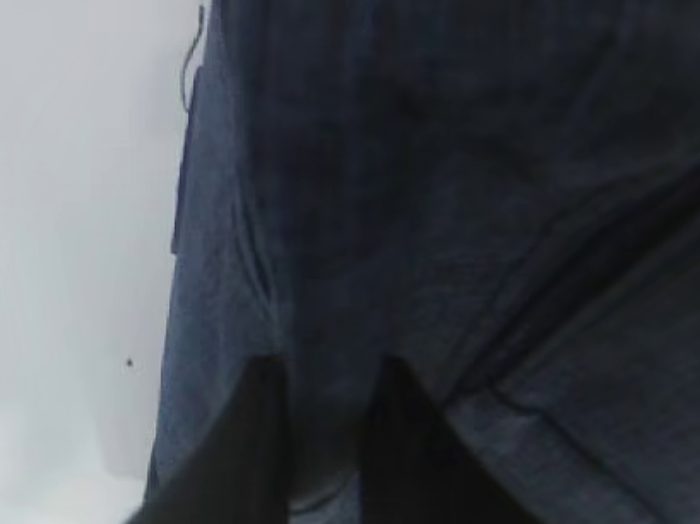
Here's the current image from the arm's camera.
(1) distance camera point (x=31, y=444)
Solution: 21.6 centimeters.
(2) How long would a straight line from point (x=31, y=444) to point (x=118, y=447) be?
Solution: 2.2 centimeters.
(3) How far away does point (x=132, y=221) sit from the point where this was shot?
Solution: 24.2 centimeters.
